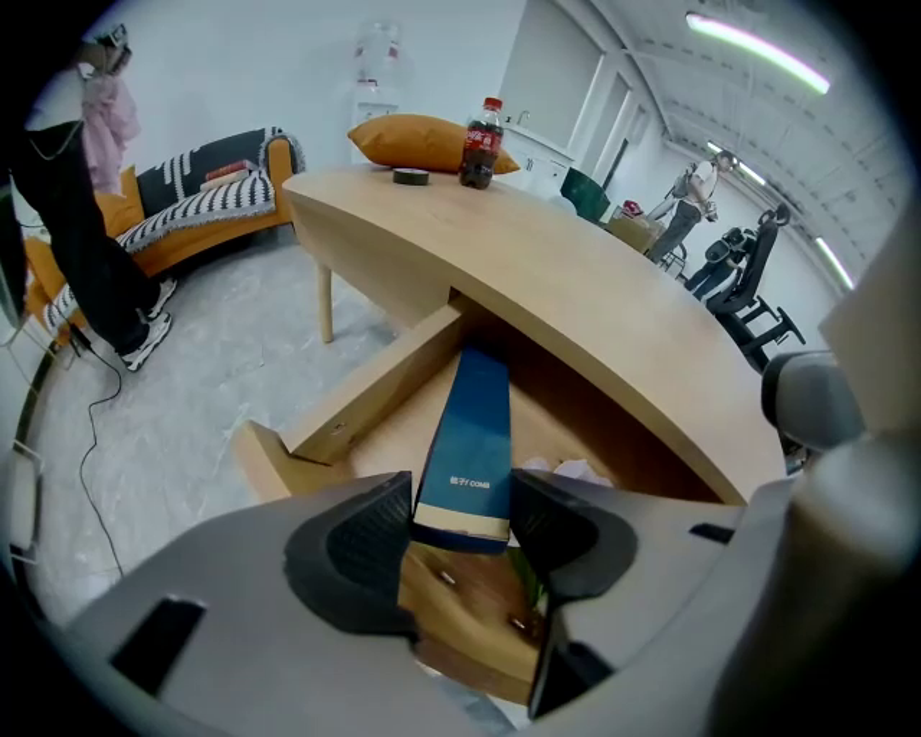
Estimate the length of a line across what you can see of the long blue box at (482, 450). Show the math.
Actual span ≈ 4.0 cm
Edge pixels: (429, 448), (511, 452)
Span in pixels = sqrt((511 - 429)^2 + (452 - 448)^2) = 82 px
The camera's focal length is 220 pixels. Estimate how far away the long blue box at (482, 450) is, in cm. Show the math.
Distance from the camera = focal length * actual span / span in pixels = 220 * 4.0 / 82 = 10.7 cm
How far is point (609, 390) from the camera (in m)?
0.107
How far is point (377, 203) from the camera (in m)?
0.181
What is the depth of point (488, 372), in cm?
13.4
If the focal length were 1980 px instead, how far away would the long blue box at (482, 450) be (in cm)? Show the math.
Distance from the camera = focal length * actual span / span in pixels = 1980 * 4.0 / 82 = 96.6 cm
